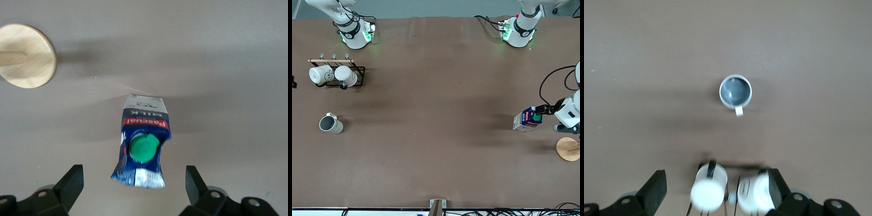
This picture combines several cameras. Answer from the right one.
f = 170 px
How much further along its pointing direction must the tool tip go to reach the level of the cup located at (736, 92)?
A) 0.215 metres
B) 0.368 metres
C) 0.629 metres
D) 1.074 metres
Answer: B)
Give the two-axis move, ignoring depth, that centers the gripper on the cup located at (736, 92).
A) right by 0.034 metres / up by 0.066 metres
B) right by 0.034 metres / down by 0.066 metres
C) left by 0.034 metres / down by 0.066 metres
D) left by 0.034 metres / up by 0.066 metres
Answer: A)
